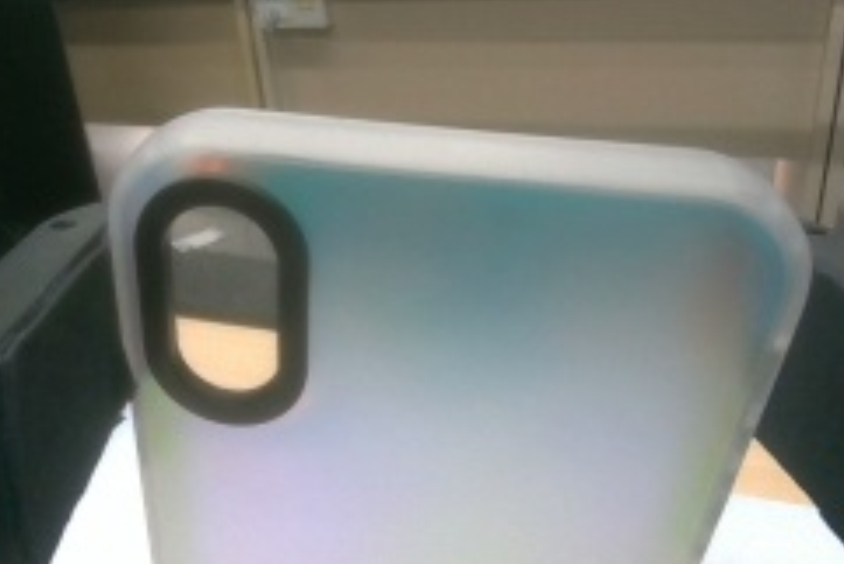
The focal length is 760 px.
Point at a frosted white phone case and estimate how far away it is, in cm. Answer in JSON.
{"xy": [453, 383], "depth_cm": 8.2}
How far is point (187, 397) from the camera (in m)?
0.085
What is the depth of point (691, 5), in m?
1.418
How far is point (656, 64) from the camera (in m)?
1.493
